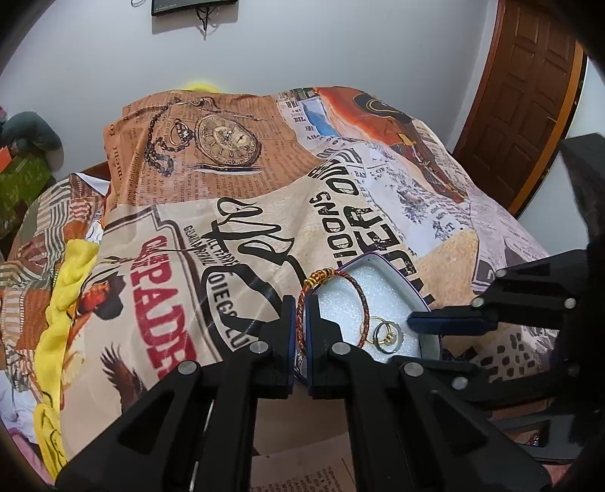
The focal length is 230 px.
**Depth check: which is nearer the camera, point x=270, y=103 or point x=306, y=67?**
point x=270, y=103

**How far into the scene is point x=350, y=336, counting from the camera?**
5.2 inches

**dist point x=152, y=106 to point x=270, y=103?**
12.7 inches

